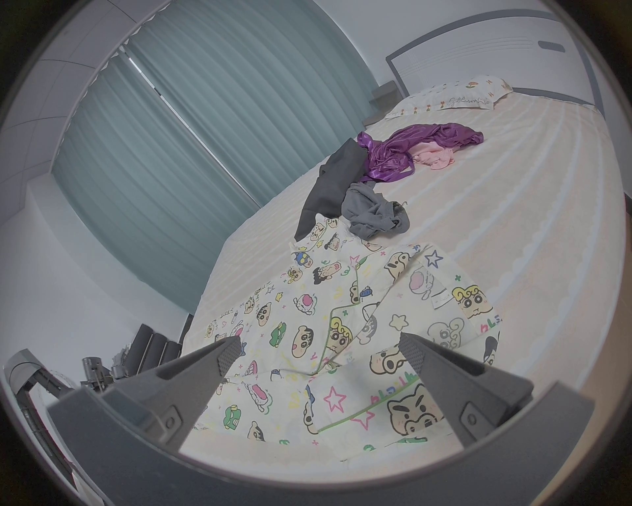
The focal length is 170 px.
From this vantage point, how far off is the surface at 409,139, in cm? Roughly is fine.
36
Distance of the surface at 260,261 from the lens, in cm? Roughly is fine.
57
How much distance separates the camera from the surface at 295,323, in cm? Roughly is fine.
28
